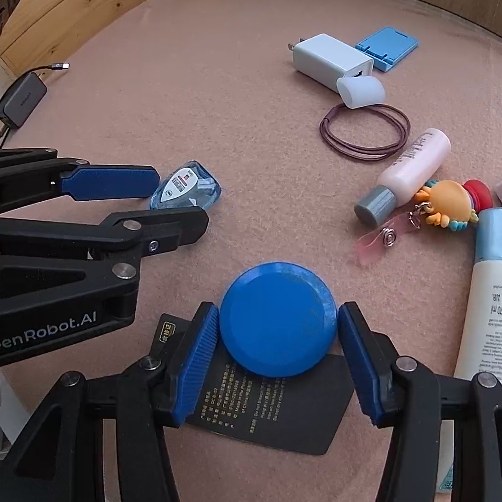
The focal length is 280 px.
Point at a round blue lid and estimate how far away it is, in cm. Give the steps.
Location: (277, 313)
Edges: (219, 319), (336, 319)
Span in the image = 336 − 219 = 117 px
Actual span ≈ 4.8 cm
Depth = focal length × actual span / span in the image = 280 × 4.8 / 117 = 11.5 cm
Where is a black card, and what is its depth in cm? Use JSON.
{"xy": [297, 413], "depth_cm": 10.8}
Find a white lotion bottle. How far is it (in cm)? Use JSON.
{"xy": [415, 166], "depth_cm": 12.8}
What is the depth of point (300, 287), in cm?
11.5
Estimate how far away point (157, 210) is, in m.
0.111
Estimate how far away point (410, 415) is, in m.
0.054
